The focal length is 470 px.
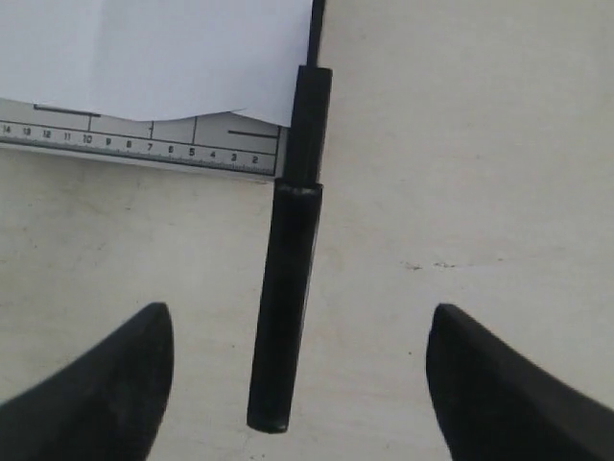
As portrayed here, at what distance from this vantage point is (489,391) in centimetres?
8.8

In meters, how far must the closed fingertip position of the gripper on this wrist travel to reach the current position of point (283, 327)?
0.068

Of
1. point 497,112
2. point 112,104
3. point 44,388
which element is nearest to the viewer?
point 44,388

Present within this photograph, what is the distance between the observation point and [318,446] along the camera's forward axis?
0.827 ft

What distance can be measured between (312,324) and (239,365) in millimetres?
45

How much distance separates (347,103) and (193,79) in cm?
8.3

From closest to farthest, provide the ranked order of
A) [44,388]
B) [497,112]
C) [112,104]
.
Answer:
[44,388], [112,104], [497,112]

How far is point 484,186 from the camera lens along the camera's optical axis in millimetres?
248

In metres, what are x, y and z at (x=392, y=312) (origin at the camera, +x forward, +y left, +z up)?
(0.250, -0.048, -0.057)

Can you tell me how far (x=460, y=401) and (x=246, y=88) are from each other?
15.7 cm

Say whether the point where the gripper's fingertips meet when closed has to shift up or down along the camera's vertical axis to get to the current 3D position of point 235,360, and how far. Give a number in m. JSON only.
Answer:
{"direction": "down", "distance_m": 0.050}

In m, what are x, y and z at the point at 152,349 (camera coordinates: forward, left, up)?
(0.102, 0.032, -0.031)

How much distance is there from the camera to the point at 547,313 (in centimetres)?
24.4

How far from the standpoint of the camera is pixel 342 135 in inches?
10.01

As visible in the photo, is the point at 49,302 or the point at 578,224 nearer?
the point at 578,224

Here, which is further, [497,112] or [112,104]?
[497,112]

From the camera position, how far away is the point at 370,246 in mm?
252

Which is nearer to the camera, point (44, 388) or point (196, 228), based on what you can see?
point (44, 388)

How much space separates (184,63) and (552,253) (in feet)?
0.671

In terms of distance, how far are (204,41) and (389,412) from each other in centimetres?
20.7

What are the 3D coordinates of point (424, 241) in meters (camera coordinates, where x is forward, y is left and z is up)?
(0.250, -0.064, -0.020)

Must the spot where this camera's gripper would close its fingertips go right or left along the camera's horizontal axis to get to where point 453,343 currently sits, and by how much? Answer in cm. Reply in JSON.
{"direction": "right", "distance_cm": 3.3}

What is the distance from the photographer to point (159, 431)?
259 mm

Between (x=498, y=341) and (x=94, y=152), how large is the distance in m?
0.196

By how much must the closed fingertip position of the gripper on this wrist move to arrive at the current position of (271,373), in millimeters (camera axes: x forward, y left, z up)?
(67, 12, -32)

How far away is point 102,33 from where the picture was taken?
8.91 inches

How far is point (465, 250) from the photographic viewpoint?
0.813ft
